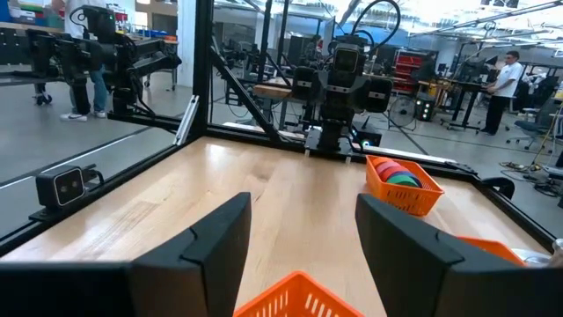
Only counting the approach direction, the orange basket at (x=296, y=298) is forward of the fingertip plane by 10 centimeters.
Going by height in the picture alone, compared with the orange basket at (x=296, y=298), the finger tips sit higher.
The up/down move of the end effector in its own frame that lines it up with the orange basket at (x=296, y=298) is 15 centimeters down.
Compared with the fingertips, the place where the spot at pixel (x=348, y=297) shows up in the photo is lower.
